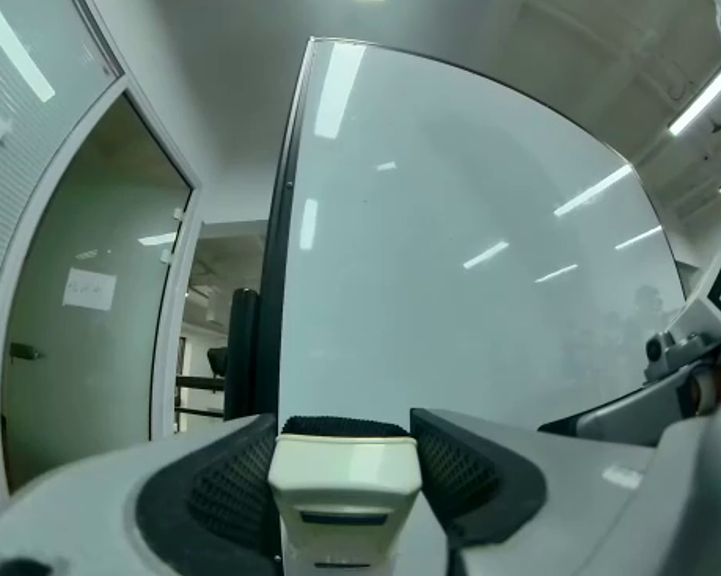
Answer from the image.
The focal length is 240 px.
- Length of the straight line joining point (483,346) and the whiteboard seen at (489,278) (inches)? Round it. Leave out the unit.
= 3
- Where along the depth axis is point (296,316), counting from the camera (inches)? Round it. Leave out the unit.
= 7
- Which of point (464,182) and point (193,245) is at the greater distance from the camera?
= point (193,245)
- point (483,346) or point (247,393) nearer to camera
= point (247,393)
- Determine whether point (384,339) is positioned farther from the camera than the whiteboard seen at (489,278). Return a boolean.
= False
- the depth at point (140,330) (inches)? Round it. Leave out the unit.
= 40
